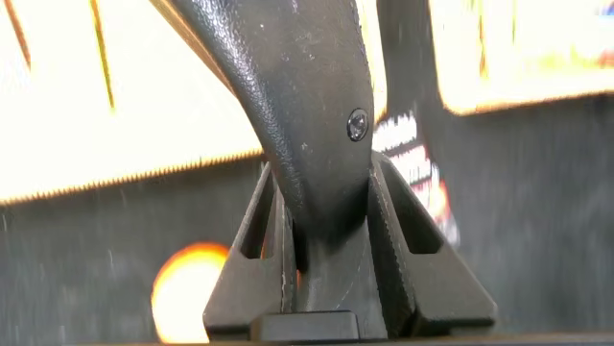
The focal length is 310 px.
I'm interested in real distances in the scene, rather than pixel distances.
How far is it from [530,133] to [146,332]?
0.433m

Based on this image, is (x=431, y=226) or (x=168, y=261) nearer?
(x=431, y=226)

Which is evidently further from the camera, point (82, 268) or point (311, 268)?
point (82, 268)

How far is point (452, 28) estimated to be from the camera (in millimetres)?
283

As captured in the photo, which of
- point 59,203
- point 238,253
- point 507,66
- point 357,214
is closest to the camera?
point 238,253

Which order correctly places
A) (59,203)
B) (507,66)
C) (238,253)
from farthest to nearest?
(507,66)
(59,203)
(238,253)

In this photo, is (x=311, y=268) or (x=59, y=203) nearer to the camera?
(x=311, y=268)

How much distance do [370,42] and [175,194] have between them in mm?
201

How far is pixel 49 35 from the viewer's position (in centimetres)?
23.5

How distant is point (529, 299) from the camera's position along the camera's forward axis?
346 millimetres

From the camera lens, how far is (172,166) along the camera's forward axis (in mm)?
265

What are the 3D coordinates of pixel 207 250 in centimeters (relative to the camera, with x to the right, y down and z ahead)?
(-7.8, 6.5, 25.7)

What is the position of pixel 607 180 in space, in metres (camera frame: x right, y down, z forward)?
(0.363, 0.010, 0.363)

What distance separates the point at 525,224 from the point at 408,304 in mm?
357

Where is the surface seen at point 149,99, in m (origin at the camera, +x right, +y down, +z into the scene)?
(-0.124, -0.059, 0.252)

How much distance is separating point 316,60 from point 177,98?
0.709 feet

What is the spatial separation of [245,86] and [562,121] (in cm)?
42.1

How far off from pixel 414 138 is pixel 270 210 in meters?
0.250

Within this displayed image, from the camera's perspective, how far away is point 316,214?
3.54 inches

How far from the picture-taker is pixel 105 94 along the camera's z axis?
245 millimetres

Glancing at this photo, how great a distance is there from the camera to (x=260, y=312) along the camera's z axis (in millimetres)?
66

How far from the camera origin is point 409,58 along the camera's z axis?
30.6 centimetres

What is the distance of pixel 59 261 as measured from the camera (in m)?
0.249
